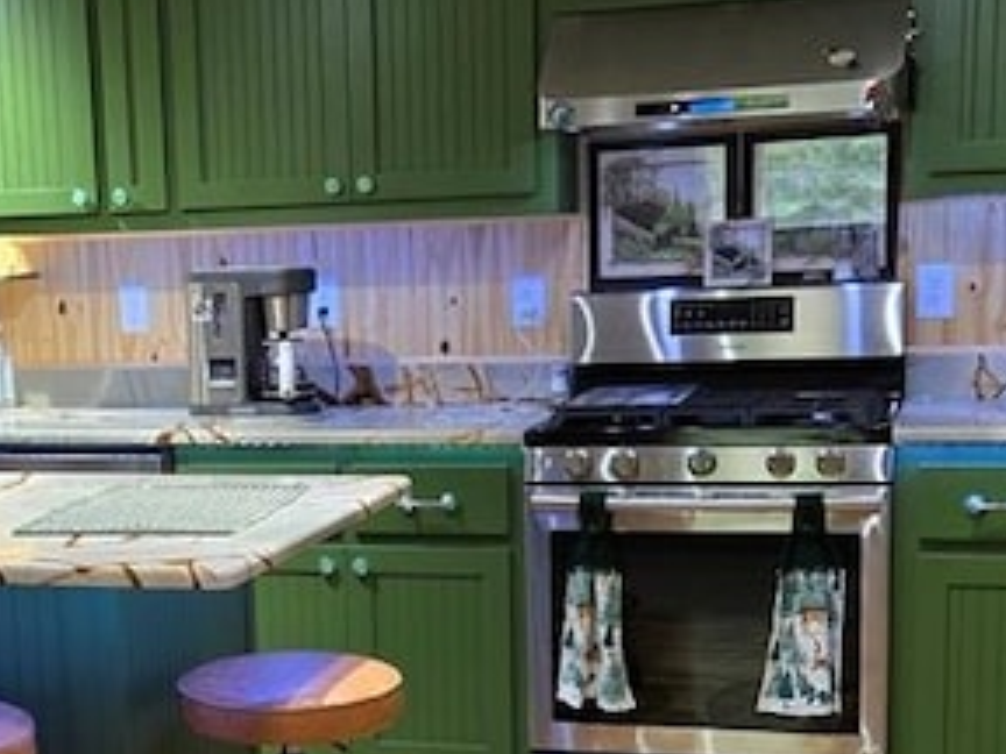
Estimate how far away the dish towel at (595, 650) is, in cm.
455.1
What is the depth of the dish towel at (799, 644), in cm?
438.3
